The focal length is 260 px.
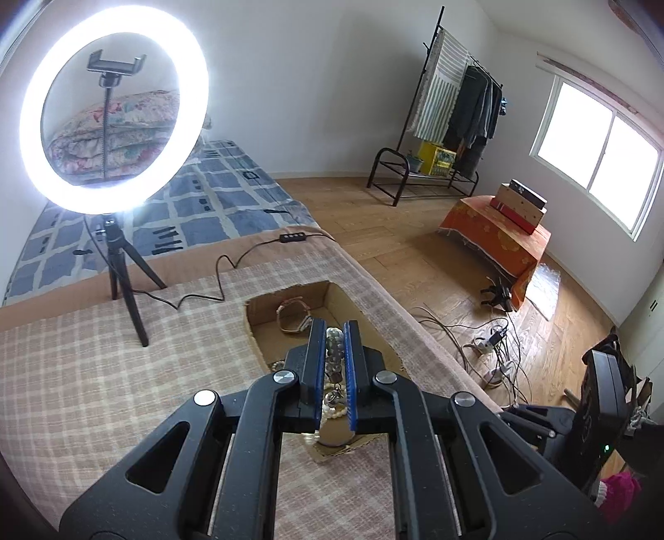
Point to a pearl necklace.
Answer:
(334,360)

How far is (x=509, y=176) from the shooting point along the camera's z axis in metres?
2.449

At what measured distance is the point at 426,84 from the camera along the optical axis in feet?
4.683

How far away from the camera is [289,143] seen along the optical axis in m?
1.632

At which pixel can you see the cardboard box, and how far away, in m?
[265,309], 0.403 m

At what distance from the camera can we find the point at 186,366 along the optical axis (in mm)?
316

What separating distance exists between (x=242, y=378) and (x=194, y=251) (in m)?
0.315

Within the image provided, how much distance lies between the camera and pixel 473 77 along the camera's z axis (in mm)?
1511

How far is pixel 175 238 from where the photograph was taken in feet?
1.811

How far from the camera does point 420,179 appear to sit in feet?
8.172

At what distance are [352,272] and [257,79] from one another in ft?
4.497

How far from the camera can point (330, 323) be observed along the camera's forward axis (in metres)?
0.447

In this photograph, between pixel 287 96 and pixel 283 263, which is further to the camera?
pixel 287 96

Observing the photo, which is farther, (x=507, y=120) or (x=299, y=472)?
(x=507, y=120)

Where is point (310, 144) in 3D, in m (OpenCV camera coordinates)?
(-0.163, -0.863, 1.738)

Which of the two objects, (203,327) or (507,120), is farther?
(507,120)

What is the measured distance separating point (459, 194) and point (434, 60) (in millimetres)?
1768

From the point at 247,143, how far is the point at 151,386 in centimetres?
154.5

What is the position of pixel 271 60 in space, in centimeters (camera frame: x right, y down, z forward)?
(-36.9, -121.2, 115.9)

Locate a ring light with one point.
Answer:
(111, 129)
